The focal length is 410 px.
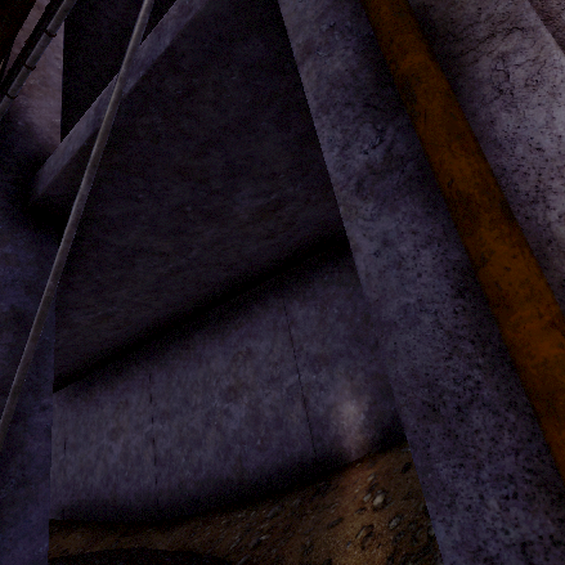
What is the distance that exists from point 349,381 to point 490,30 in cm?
535

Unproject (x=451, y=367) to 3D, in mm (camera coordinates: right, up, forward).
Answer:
(358, -176, 881)

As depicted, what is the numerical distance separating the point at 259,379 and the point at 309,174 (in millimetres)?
3900

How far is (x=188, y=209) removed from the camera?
4464mm

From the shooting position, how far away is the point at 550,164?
0.78 m

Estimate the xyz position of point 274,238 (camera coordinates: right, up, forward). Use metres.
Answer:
(-0.10, 0.62, 5.60)

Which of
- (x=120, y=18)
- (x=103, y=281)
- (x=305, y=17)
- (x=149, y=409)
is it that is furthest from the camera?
(x=149, y=409)

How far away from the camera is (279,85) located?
9.92 ft

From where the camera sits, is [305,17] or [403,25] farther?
[305,17]

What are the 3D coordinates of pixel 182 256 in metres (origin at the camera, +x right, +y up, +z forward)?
(-1.33, 0.37, 5.56)

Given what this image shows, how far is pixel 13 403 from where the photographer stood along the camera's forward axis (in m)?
2.22

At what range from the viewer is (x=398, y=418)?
17.4 ft

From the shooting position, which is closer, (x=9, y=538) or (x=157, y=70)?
(x=157, y=70)

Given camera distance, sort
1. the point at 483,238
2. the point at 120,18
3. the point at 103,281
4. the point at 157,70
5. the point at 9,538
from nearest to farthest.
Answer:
1. the point at 483,238
2. the point at 157,70
3. the point at 9,538
4. the point at 103,281
5. the point at 120,18

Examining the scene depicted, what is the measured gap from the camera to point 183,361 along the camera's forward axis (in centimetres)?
844

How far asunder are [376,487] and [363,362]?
5.65 feet

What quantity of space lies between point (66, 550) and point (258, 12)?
1006cm

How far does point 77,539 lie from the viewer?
9007 mm

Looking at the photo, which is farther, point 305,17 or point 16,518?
point 16,518

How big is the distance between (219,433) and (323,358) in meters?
2.59

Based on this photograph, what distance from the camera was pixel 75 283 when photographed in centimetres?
570

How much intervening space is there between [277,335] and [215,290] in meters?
1.29

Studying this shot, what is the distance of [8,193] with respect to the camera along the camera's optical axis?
3926 millimetres
